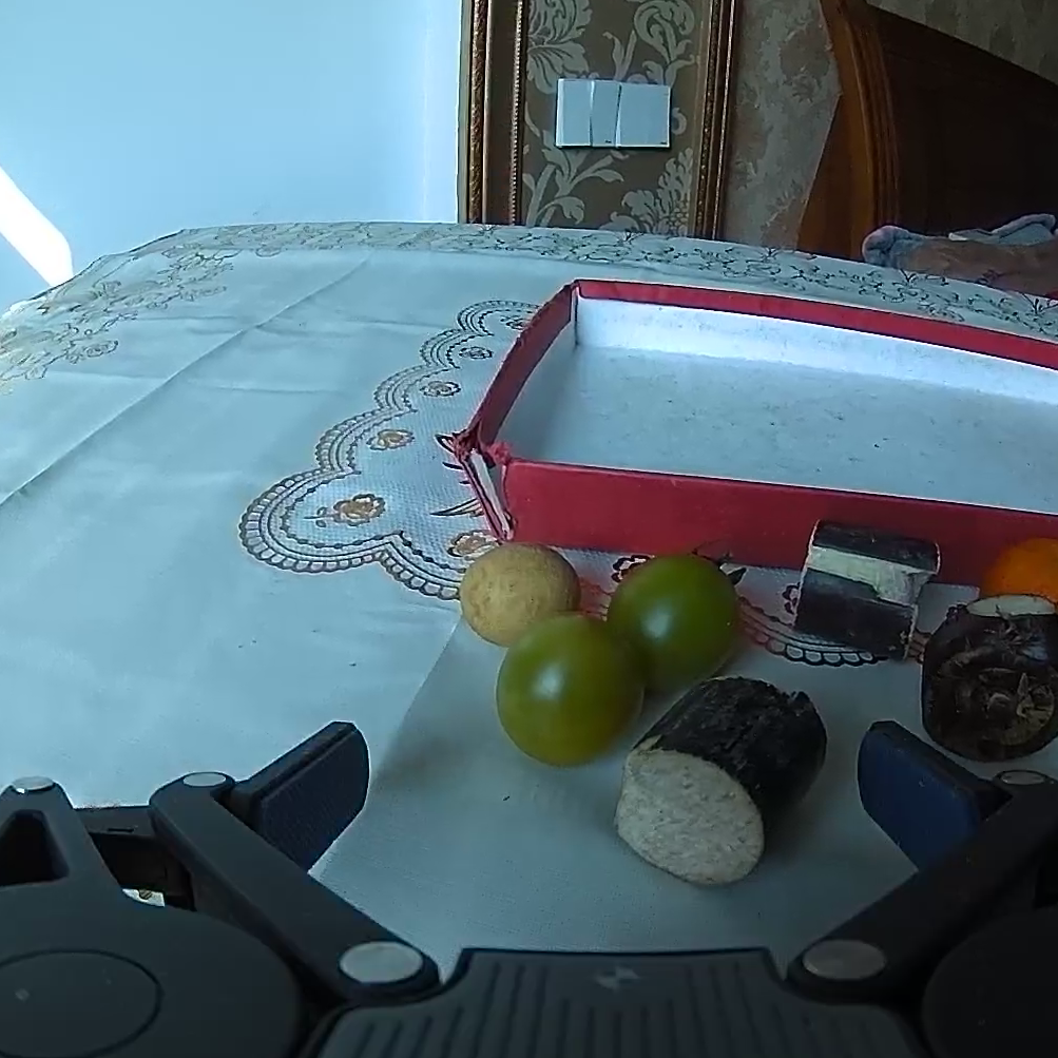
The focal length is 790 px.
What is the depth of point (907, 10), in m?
1.170
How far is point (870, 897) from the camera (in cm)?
14.8
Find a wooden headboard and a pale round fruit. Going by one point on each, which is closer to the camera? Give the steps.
Wooden headboard: pixel (948, 136), depth ≈ 122.7 cm
Pale round fruit: pixel (515, 588), depth ≈ 19.7 cm
Depths: 19.7 < 122.7
Closer: pale round fruit
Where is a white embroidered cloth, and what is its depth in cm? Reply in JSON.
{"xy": [162, 521], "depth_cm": 24.5}
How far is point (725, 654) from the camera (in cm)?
19.4
